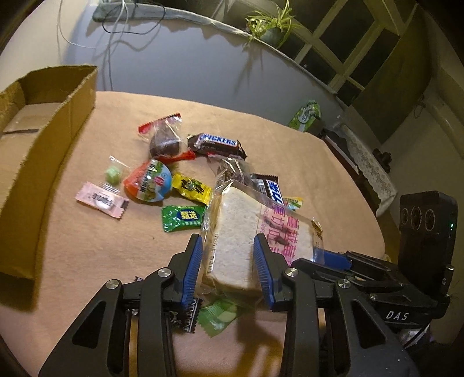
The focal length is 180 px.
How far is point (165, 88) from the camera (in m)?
0.586
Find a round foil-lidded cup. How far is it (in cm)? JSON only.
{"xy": [150, 181], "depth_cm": 14.5}
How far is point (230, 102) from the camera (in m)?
0.750
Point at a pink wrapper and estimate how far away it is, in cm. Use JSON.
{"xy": [101, 200], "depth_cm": 12.5}
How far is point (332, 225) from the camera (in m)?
0.260
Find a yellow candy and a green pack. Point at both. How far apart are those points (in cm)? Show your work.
Yellow candy: at (192, 189), depth ≈ 17.2 cm
Green pack: at (183, 217), depth ≈ 15.2 cm
Difference across the image ≈ 2.6 cm
Depth difference = 17.2 - 15.2 = 2.0 cm
Total distance = √(difference across the image² + depth difference²) = √(2.6² + 2.0²) = 3.3 cm
